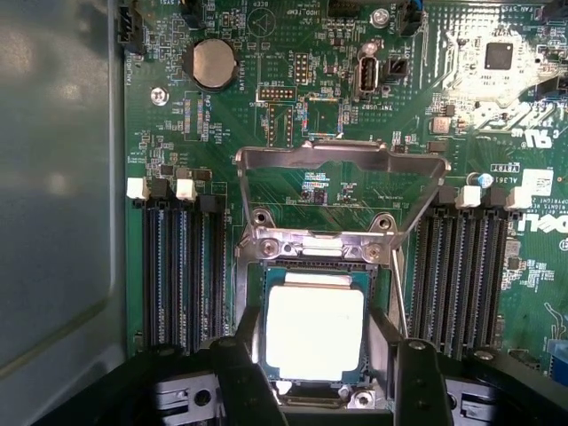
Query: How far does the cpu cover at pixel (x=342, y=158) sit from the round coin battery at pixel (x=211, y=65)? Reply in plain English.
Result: The distance from the round coin battery at pixel (x=211, y=65) to the cpu cover at pixel (x=342, y=158) is 82 millimetres.
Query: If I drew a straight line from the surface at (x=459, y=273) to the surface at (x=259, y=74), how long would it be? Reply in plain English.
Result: Taking depth into account, the surface at (x=459, y=273) and the surface at (x=259, y=74) are 125 millimetres apart.
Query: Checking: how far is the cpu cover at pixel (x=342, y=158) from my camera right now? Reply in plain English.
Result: The estimated depth of the cpu cover at pixel (x=342, y=158) from the camera is 99 millimetres.
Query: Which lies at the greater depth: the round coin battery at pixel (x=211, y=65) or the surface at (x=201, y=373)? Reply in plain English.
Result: Between the round coin battery at pixel (x=211, y=65) and the surface at (x=201, y=373), the one lying at greater depth is the round coin battery at pixel (x=211, y=65).
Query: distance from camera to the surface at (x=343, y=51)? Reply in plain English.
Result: The depth of the surface at (x=343, y=51) is 149 millimetres.
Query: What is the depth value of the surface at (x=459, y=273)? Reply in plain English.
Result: The surface at (x=459, y=273) sits 156 millimetres from the camera.
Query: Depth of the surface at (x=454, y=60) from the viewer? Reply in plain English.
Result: The z-distance from the camera to the surface at (x=454, y=60) is 148 millimetres.
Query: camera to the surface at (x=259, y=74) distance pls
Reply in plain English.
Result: Along the camera's viewing axis, the surface at (x=259, y=74) is 151 millimetres out.
